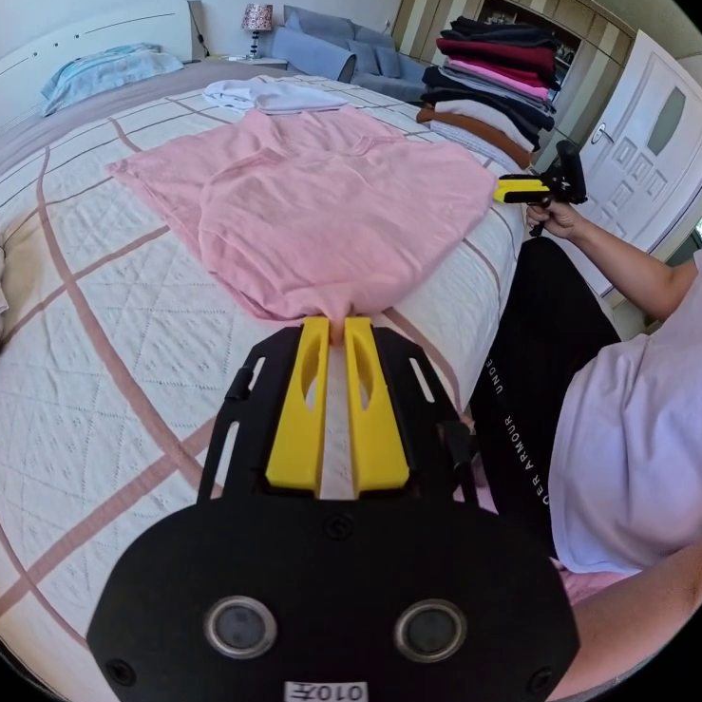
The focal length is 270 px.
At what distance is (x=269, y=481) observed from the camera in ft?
0.209

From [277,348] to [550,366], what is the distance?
0.423 meters

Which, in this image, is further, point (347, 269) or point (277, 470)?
point (347, 269)

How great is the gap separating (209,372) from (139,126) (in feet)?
1.904

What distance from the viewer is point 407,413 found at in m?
0.081

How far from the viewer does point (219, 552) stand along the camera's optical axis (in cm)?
4.2

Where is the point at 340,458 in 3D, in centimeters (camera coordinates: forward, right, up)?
(15.9, -0.6, -6.6)

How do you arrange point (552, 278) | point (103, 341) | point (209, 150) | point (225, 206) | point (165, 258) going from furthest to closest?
point (552, 278), point (209, 150), point (225, 206), point (165, 258), point (103, 341)

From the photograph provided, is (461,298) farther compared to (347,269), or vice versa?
(461,298)

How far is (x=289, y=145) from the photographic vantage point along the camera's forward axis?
317 millimetres

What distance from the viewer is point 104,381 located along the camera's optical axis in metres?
0.127

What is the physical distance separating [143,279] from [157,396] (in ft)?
0.332

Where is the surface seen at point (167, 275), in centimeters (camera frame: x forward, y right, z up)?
(17.5, -14.6, 5.7)

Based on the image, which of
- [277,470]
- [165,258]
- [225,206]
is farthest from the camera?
[225,206]

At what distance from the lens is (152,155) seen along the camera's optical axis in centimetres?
25.1

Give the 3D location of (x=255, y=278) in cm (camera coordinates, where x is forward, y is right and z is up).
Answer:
(18.9, -7.3, 5.4)

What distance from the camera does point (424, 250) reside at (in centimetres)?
25.8

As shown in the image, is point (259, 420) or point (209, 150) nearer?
point (259, 420)

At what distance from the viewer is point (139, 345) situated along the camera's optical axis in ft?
0.474

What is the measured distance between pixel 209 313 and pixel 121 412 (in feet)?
0.298

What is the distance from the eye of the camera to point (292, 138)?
13.23 inches

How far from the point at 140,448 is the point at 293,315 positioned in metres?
0.133

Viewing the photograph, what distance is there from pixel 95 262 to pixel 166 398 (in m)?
0.158
